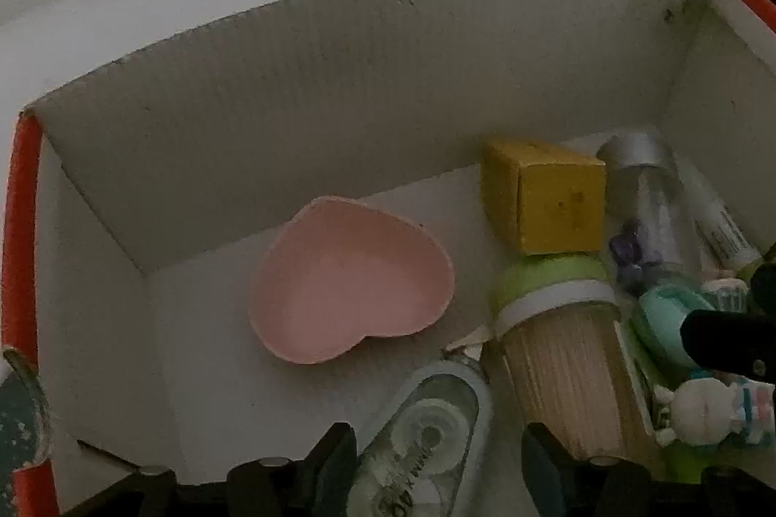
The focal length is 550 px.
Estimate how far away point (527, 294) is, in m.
0.172
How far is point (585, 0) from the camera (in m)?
0.182
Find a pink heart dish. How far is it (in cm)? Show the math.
Position in the image: (349, 270)
Endpoints: (251, 301), (438, 242)
Apparent size = sqrt((438 - 251)**2 + (301 - 242)**2) = 196 px
True size ~ 7.1 cm
Distance = focal length * true size / apparent size = 550 * 7.1 / 196 = 19.9 cm
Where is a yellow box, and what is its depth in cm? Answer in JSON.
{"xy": [540, 191], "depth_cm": 16.5}
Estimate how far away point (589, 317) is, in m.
0.170
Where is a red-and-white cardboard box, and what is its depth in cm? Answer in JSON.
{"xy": [158, 175], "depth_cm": 17.5}
